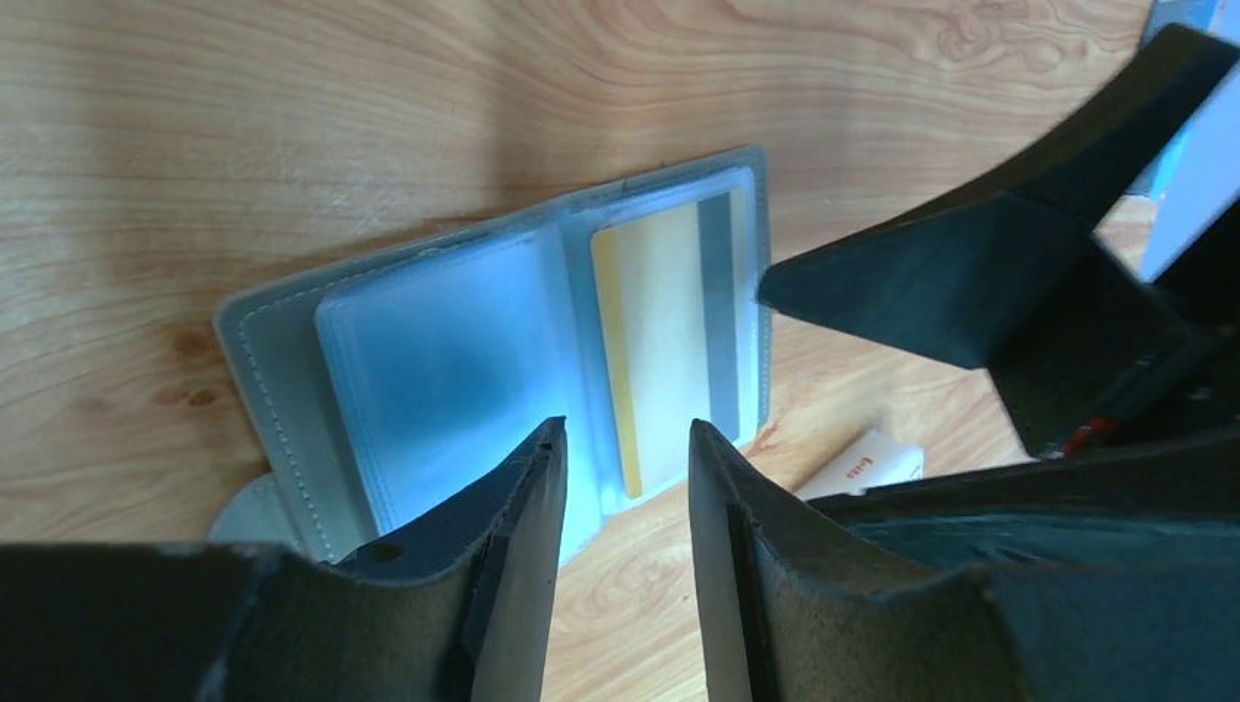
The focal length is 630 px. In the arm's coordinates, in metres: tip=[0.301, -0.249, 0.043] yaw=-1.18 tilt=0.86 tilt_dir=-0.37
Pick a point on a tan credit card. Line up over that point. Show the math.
Tan credit card: pixel (667, 345)
Where the gripper would land: (564, 398)
Error right in the image ~ 0.035 m
Error up in the image ~ 0.009 m
Image right, in the arm's axes = (cos(yaw), sin(yaw)) = (cos(-1.18), sin(-1.18)) = (0.381, -0.925)
Image up, in the arm's axes = (-sin(yaw), cos(yaw)) = (0.925, 0.381)
Move = error right * image right + error up * image up = 0.035 * (0.381, -0.925) + 0.009 * (0.925, 0.381) = (0.022, -0.029) m
New position = tip + move = (0.301, -0.249) + (0.022, -0.029) = (0.323, -0.278) m
Distance to move = sqrt(0.022**2 + (-0.029)**2) = 0.036 m
Lined up already (within 0.02 m)? 0.036 >= 0.02, so no
